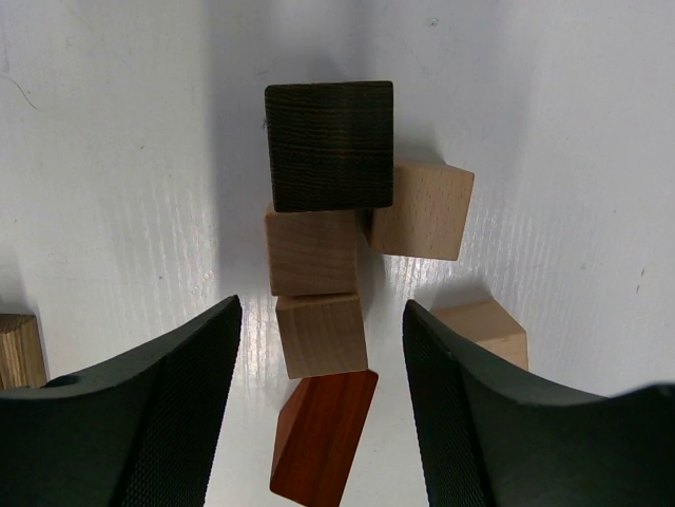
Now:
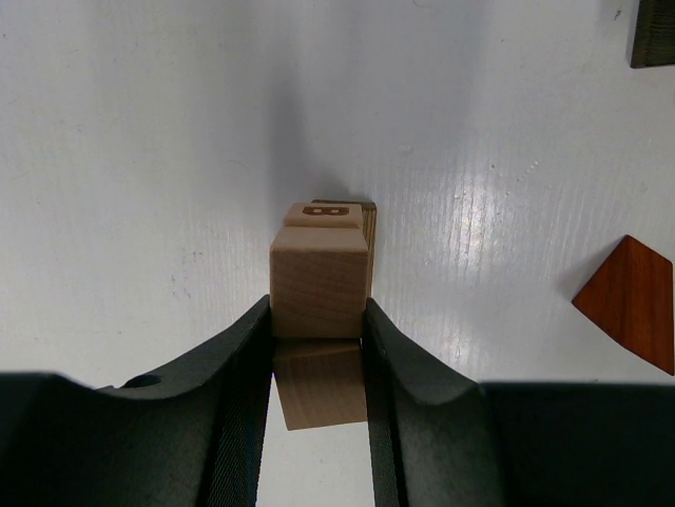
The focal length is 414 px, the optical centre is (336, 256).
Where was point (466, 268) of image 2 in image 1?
hidden
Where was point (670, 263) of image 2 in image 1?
[375, 376]
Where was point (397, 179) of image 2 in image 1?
[55, 290]
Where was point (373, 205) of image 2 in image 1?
[33, 318]
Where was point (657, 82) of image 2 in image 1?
hidden
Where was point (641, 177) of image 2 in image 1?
hidden
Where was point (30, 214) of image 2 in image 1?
out of view
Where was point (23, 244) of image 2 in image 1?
out of view
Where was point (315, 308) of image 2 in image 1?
moved
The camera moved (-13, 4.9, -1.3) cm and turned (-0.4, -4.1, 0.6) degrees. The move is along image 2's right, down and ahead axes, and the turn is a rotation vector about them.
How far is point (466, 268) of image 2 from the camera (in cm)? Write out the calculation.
In image 1: hidden, so can't triangulate
Depth ≈ 20.2 cm
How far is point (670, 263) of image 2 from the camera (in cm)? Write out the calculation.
In image 1: (375, 376)
Lens distortion: small
Corrected for the turn = (375, 376) rotated by (0.4, 4.1, -0.6) degrees = (406, 373)
Parallax in x = 406 − 670 = -264 px
Pixels from centre = 406 − 336 = 70 px
Depth = (focal length × move right − pixels from centre × move ahead) ÷ parallax = (414 × (-13) − 70 × (-1.3)) ÷ (-264) = (-5382 − (-91)) ÷ (-264) = -5291 ÷ (-264) = 20.0 cm
